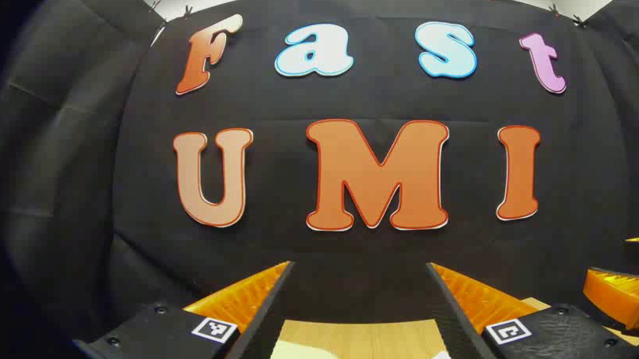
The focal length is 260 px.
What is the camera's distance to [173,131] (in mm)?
747

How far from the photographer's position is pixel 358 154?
65.8 cm

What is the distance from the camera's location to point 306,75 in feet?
2.194

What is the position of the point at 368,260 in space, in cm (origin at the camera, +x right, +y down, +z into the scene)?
(13.3, 27.0, 68.5)

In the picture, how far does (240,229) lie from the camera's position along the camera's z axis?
72.9 centimetres

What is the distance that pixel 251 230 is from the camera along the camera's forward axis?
2.374ft

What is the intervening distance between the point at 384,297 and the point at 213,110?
2.771 feet

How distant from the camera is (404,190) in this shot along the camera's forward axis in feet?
2.124

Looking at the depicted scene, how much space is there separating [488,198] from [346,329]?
2.111 ft

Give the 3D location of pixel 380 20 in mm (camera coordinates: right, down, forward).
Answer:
(169, -568, 626)

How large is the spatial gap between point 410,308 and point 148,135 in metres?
1.129

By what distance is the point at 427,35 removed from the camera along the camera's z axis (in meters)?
0.604

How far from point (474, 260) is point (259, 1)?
1246 mm

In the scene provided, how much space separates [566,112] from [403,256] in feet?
2.676

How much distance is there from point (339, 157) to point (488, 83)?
52.9cm

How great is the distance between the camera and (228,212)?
723mm

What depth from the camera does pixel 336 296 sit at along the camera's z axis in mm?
711

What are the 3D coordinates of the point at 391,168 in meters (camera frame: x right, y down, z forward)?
(0.189, -0.031, 0.648)
